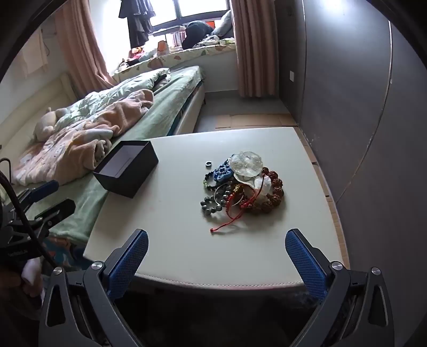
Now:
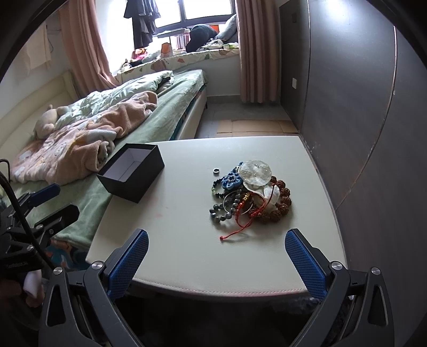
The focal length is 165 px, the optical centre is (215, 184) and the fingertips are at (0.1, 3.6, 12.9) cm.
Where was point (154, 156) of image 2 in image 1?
[147, 152]
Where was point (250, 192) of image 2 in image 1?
[241, 183]
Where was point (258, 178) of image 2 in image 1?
[249, 169]
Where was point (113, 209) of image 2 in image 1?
[109, 205]
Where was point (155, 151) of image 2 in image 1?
[149, 147]
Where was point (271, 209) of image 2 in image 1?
[262, 200]
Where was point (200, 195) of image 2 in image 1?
[192, 188]
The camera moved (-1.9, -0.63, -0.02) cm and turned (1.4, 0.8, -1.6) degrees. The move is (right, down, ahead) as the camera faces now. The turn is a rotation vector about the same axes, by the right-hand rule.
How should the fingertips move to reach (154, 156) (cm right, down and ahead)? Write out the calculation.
Same point in image 1: (147, 152)
Lens distortion: small
Corrected for the turn = (147, 152) rotated by (-1.4, -0.8, 1.6) degrees = (145, 154)
Disparity in x = 145 - 154 = -9 px, too small to triangulate
Depth: about 32.1 cm
Right of the camera: about -12.8 cm
Down from the camera: about -5.6 cm
Offset = (right, down, depth) - fingertips = (-12.8, -5.6, 32.1) - (0.1, 3.6, 12.9) = (-12.9, -9.2, 19.2) cm
Would the fingertips close on that exact spot? no
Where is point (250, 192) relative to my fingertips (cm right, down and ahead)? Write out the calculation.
Same point in image 1: (241, 183)
Lens distortion: too large to triangulate
Depth: about 25.9 cm
Right of the camera = (x - centre x) * depth / focal length = (250 - 215) * 25.9 / 165 = 5.5 cm
Down from the camera = (y - centre y) * depth / focal length = (192 - 184) * 25.9 / 165 = 1.3 cm
Offset = (right, down, depth) - fingertips = (5.5, 1.3, 25.9) - (0.1, 3.6, 12.9) = (5.4, -2.3, 13.0) cm
Would the fingertips close on that exact spot? no
